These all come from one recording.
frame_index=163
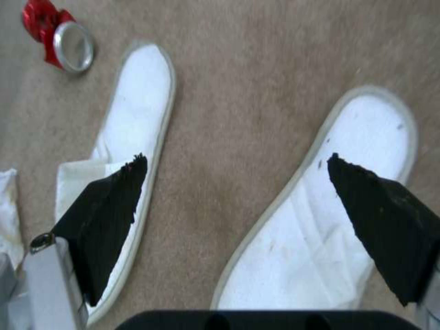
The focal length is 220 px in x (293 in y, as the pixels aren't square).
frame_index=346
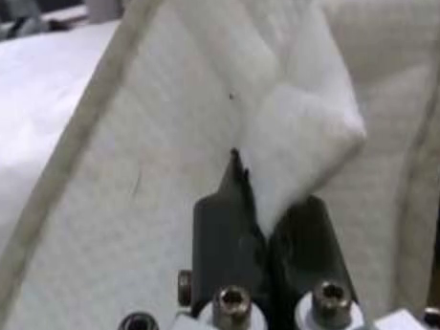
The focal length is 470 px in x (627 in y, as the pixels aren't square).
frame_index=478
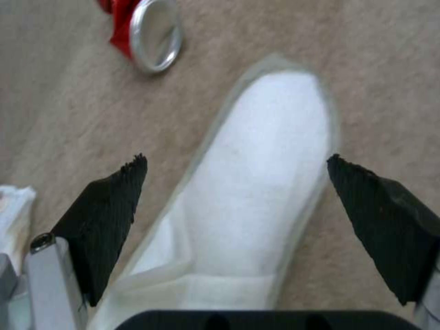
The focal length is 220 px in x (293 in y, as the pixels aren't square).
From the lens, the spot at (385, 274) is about 8 centimetres away.
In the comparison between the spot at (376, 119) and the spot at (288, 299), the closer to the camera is the spot at (288, 299).
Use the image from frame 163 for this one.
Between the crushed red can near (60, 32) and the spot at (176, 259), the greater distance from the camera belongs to the crushed red can near (60, 32).
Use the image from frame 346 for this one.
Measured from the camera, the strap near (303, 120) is 13 centimetres away.
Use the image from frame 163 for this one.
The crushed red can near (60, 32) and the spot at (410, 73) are 44 centimetres apart.
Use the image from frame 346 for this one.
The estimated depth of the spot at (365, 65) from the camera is 15 centimetres.
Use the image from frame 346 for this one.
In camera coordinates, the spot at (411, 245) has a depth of 15 centimetres.
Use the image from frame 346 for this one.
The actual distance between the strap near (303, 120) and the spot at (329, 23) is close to 3 centimetres.
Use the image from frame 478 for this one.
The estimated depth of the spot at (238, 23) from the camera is 23 centimetres.
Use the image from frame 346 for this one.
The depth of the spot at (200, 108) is 16 centimetres.
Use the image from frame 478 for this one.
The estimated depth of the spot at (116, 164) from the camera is 20 centimetres.
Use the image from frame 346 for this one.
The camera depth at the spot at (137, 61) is 17 centimetres.
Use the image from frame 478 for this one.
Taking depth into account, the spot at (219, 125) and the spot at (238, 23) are 9 centimetres apart.
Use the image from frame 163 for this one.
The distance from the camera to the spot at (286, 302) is 21 centimetres.
